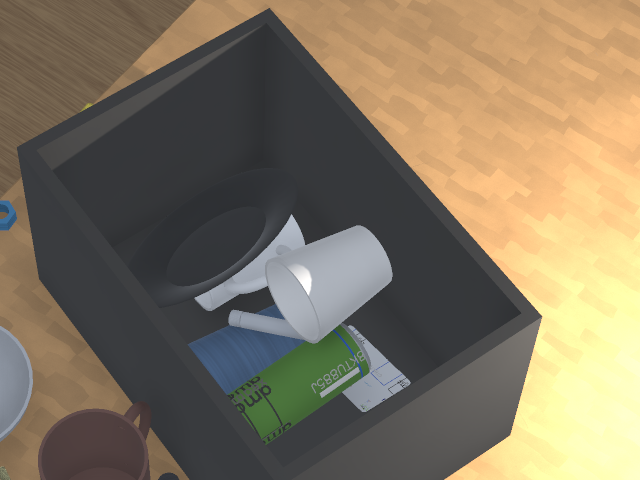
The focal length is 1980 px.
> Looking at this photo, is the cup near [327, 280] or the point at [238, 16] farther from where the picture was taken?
The point at [238, 16].
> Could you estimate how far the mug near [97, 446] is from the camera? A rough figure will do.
Roughly 6 feet.
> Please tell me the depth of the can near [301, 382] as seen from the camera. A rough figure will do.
Roughly 5 feet.
